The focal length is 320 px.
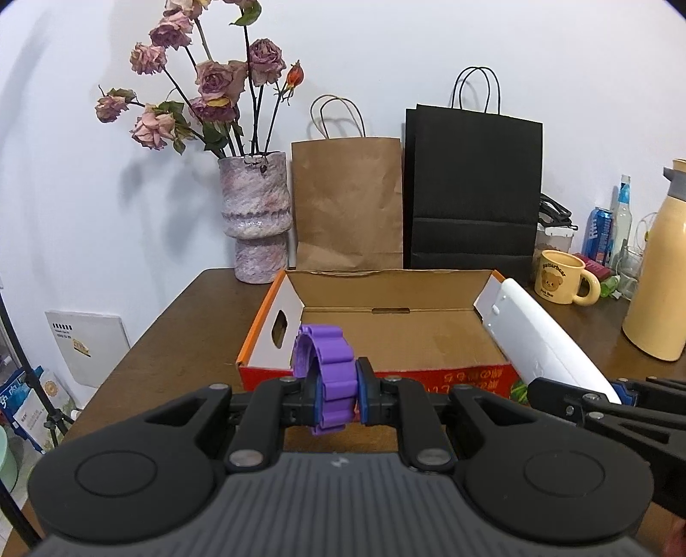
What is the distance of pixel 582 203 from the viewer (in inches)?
24.29

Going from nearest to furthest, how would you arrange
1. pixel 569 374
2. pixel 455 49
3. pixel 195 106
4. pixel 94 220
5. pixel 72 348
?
pixel 569 374
pixel 195 106
pixel 455 49
pixel 94 220
pixel 72 348

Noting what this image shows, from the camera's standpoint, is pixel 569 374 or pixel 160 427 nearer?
pixel 160 427

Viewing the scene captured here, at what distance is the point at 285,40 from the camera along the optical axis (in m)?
0.502

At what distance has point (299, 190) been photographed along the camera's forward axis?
0.598 metres

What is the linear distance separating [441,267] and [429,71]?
0.402 metres

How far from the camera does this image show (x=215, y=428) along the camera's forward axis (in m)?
0.076

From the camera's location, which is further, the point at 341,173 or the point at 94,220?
the point at 94,220

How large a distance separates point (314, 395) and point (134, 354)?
410mm

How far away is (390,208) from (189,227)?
0.454m

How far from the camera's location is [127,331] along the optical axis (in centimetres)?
80.8

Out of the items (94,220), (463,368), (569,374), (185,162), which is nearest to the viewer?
(569,374)

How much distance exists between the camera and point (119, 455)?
4.9 centimetres

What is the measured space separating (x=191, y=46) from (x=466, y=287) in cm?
73.9

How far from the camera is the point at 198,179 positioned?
0.630m

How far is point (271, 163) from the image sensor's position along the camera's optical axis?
51.4 cm

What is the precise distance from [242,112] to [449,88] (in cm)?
42.9

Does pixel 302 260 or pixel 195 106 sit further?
pixel 302 260

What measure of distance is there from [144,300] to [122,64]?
0.636 metres

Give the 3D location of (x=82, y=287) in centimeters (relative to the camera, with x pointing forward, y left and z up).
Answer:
(75.1, 79.9, -0.6)

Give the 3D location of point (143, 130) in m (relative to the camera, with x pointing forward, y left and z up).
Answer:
(0.374, 0.300, 0.235)

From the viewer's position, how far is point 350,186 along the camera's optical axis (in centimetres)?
57.2

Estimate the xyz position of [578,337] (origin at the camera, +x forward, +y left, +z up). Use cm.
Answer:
(40.2, -37.6, -8.3)
